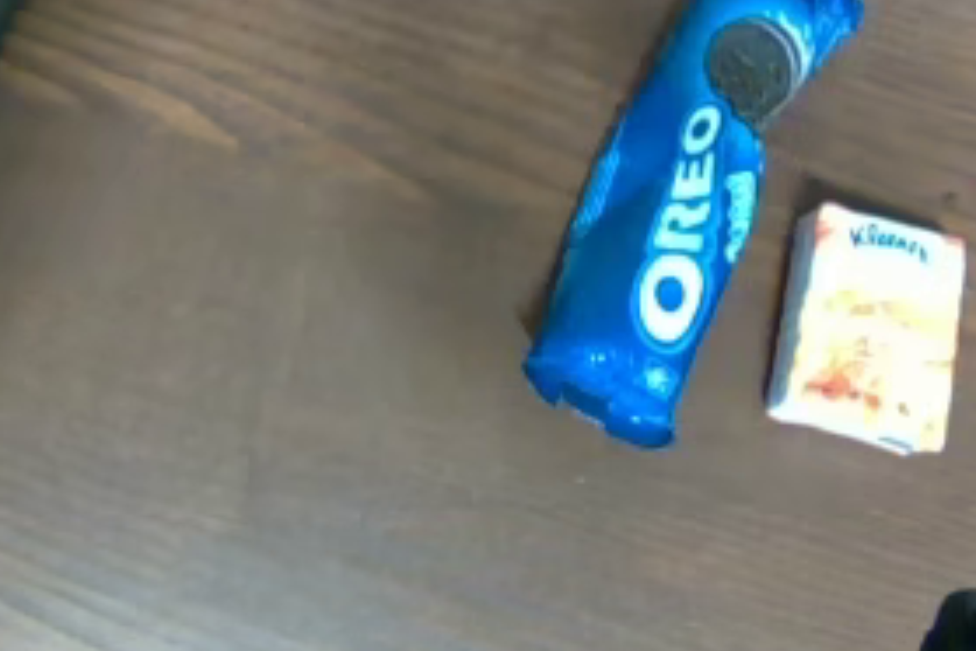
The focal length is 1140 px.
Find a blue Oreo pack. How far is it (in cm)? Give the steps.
Pixel: (666, 211)
Edge pixels: (610, 148), (754, 212)
Apparent size = sqrt((754 - 610)^2 + (212 - 148)^2) = 158 px
Actual size: about 5.6 cm
Depth = focal length * actual size / apparent size = 1140 * 5.6 / 158 = 40.4 cm
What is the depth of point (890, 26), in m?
0.437
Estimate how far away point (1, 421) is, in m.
0.397
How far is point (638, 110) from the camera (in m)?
0.412
